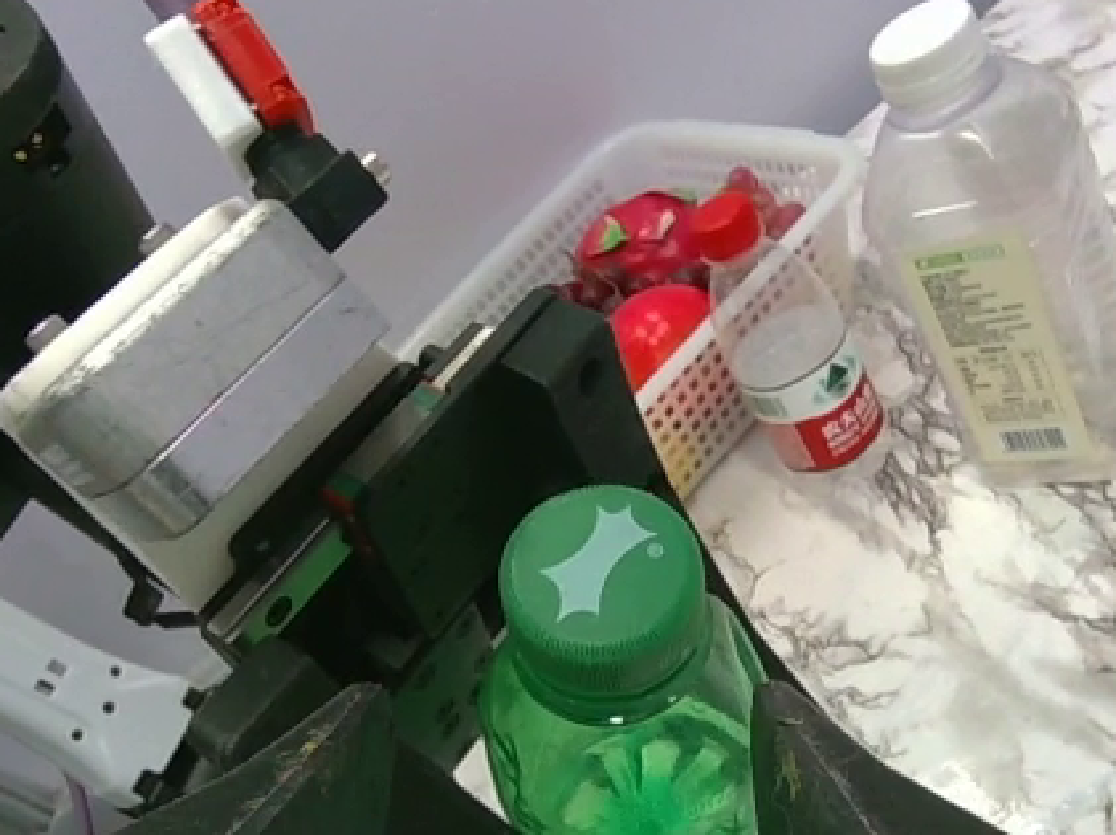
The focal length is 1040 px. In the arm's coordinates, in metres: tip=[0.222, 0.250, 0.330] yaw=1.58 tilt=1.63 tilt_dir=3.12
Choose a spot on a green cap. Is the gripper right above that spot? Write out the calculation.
Green cap: pixel (600, 571)
Where the gripper would land: (568, 707)
Error right in the image ≈ 0.011 m
Error up in the image ≈ 0.013 m
Image right, in the arm's axes = (cos(yaw), sin(yaw)) = (cos(1.58), sin(1.58)) = (-0.009, 1.000)
Image up, in the arm's axes = (-sin(yaw), cos(yaw)) = (-1.000, -0.009)
Move = error right × image right + error up × image up = 0.011 × (-0.009, 1.000) + 0.013 × (-1.000, -0.009) = (-0.013, 0.011) m
Target = tip + move = (0.222, 0.250) + (-0.013, 0.011) = (0.209, 0.261) m
Length of the move = √((-0.013)² + 0.011²) = 0.017 m
Lined up (within 0.02 m)? 0.017 < 0.02, so yes
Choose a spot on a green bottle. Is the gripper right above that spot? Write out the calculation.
Green bottle: pixel (624, 671)
Where the gripper would land: (568, 707)
Error right in the image ≈ 0.010 m
Error up in the image ≈ 0.002 m
Image right, in the arm's axes = (cos(yaw), sin(yaw)) = (cos(1.58), sin(1.58)) = (-0.009, 1.000)
Image up, in the arm's axes = (-sin(yaw), cos(yaw)) = (-1.000, -0.009)
Move = error right × image right + error up × image up = 0.010 × (-0.009, 1.000) + 0.002 × (-1.000, -0.009) = (-0.002, 0.010) m
Target = tip + move = (0.222, 0.250) + (-0.002, 0.010) = (0.220, 0.260) m
Length of the move = √((-0.002)² + 0.010²) = 0.010 m
Lined up (within 0.02 m)? 0.010 < 0.02, so yes
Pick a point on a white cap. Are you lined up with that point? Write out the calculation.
White cap: pixel (931, 46)
Where the gripper would land: (568, 707)
Error right in the image ≈ 0.099 m
Error up in the image ≈ 0.306 m
Image right, in the arm's axes = (cos(yaw), sin(yaw)) = (cos(1.58), sin(1.58)) = (-0.009, 1.000)
Image up, in the arm's axes = (-sin(yaw), cos(yaw)) = (-1.000, -0.009)
Move = error right × image right + error up × image up = 0.099 × (-0.009, 1.000) + 0.306 × (-1.000, -0.009) = (-0.307, 0.096) m
Target = tip + move = (0.222, 0.250) + (-0.307, 0.096) = (-0.085, 0.346) m
Length of the move = √((-0.307)² + 0.096²) = 0.322 m
Lined up (within 0.02 m)? 0.322 ≥ 0.02, so no
